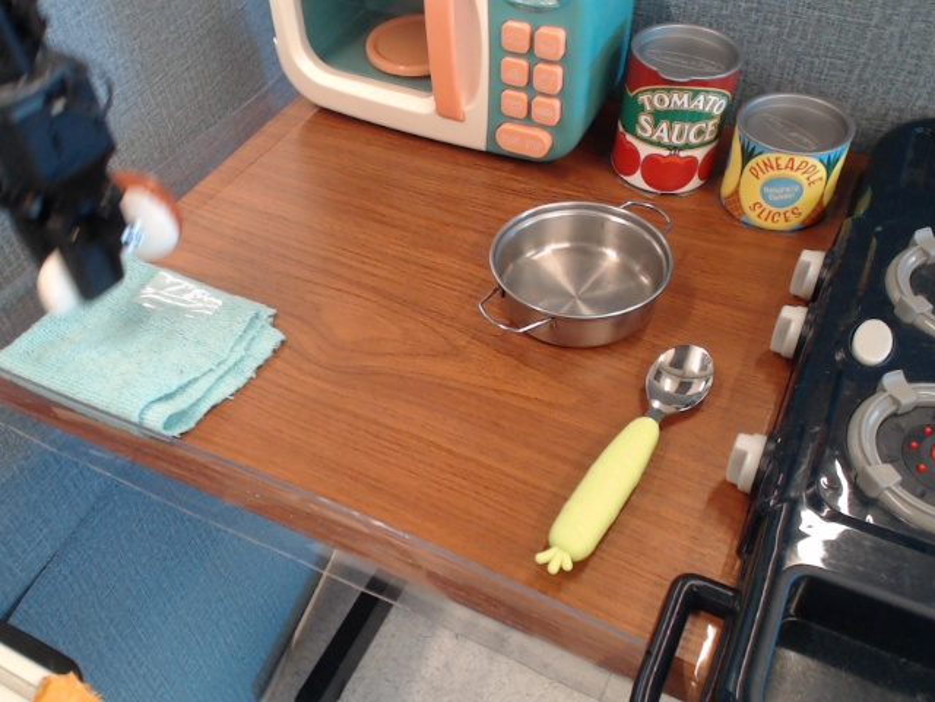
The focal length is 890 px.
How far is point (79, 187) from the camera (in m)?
0.401
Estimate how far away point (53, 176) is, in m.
0.405
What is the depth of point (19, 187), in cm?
40.6
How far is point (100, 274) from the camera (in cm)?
44.4
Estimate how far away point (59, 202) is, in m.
0.429
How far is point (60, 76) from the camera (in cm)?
39.4
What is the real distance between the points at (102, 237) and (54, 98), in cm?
6.4
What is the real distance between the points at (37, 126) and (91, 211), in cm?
4.5
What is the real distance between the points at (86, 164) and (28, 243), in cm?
5.3
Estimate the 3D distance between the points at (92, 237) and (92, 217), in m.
0.010
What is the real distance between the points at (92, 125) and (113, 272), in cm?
7.5
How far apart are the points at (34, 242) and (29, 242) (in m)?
0.003
